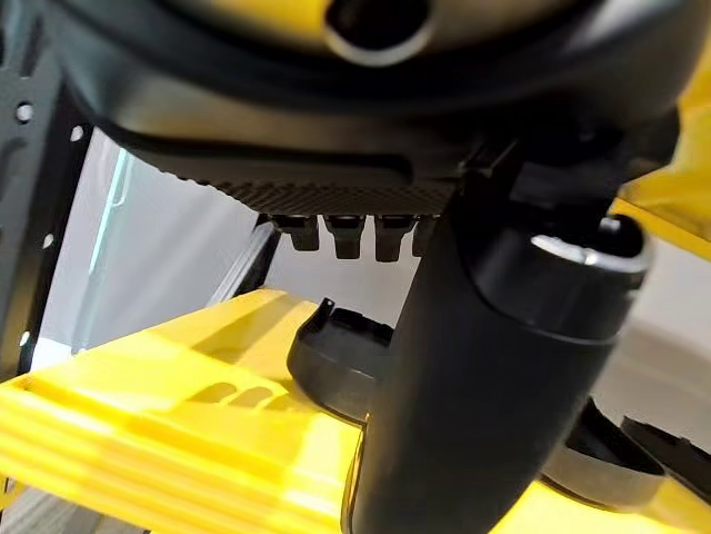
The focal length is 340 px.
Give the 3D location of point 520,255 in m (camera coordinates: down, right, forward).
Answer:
(-0.005, 0.027, 0.062)

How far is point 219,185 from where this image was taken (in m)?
0.082

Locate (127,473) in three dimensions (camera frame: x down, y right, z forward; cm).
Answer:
(8.4, -10.7, 14.6)

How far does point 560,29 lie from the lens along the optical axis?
0.139ft

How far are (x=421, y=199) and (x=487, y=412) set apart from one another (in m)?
0.051

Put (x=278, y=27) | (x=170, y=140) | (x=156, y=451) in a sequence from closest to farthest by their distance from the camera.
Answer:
1. (x=278, y=27)
2. (x=170, y=140)
3. (x=156, y=451)

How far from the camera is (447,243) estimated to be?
0.070 metres

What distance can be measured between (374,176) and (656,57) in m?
0.045

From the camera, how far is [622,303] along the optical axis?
62 millimetres

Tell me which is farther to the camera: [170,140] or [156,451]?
[156,451]

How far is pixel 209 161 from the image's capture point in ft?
0.219

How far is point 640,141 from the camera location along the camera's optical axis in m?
0.058

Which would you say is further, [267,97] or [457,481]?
[457,481]

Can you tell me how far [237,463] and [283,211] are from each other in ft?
0.395

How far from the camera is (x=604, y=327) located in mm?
62

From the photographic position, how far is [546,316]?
6.2cm

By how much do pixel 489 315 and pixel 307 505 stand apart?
0.126 m

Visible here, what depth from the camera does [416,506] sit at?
0.282 ft

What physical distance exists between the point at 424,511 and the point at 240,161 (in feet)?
0.305

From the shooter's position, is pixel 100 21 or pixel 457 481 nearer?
pixel 100 21

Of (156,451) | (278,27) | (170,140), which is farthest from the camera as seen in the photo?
(156,451)

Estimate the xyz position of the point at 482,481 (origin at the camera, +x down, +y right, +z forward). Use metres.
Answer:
(0.047, 0.026, 0.079)

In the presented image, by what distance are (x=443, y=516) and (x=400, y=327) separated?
1.93 inches
